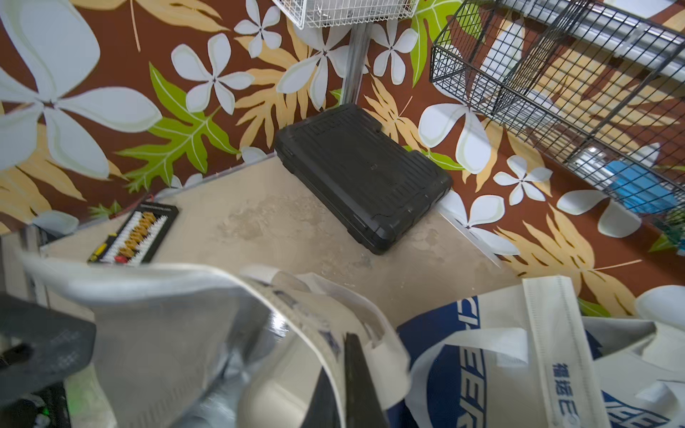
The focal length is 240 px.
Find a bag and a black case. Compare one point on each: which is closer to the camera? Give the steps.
Bag: pixel (503, 369), depth ≈ 21.8 cm
Black case: pixel (379, 184), depth ≈ 51.6 cm
Comparison: 21.8 < 51.6
Answer: bag
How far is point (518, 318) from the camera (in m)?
0.222
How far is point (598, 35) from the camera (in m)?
0.311
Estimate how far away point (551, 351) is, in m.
0.190
